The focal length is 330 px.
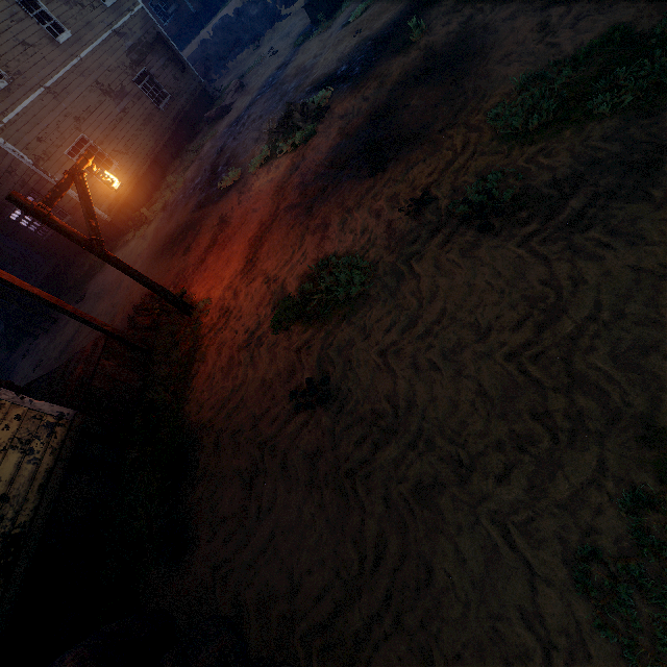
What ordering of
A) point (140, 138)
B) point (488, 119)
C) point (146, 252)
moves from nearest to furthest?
point (488, 119) < point (146, 252) < point (140, 138)

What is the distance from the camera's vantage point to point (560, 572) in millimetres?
2266

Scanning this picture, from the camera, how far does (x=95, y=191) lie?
45.9 ft

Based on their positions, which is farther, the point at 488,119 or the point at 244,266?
the point at 244,266

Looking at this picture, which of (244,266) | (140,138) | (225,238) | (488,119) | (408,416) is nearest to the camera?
(408,416)

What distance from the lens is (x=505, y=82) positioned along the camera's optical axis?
535cm

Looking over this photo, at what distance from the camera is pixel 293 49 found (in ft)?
51.3

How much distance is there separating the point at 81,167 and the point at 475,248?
6.71 m

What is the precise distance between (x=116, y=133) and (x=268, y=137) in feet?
30.4

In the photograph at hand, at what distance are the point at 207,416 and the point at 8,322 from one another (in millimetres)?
18454

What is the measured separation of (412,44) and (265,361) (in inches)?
335

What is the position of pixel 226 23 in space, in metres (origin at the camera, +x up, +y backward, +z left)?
(21.22, -22.83, 7.31)

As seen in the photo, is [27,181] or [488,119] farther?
[27,181]

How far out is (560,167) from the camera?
3.95 metres

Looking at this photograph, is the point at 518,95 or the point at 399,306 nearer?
the point at 399,306

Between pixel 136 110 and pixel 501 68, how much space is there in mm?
17394

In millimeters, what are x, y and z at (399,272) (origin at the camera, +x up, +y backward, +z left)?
(832, -4551, -903)

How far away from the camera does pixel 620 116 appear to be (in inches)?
151

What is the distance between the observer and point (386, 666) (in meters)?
2.53

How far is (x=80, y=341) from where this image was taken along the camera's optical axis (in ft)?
35.7

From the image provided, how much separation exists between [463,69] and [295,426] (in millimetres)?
7059

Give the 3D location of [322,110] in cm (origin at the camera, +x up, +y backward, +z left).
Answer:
(610, -915, 30)

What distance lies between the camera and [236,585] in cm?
356
